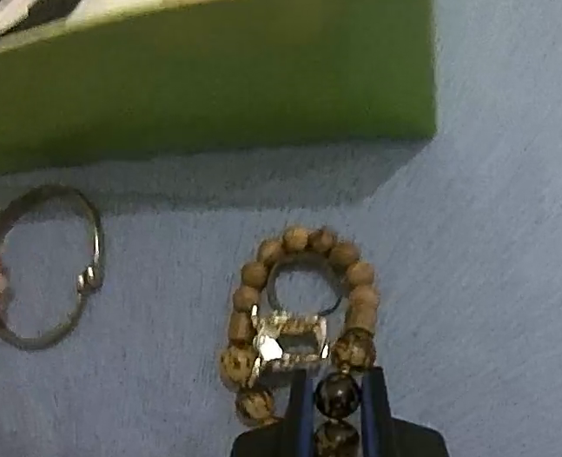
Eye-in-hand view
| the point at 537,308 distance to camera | 13.8 cm. |
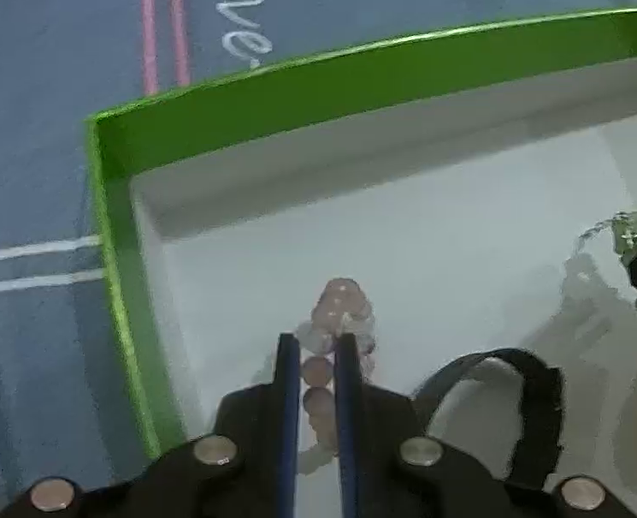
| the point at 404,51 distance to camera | 13.7 cm. |
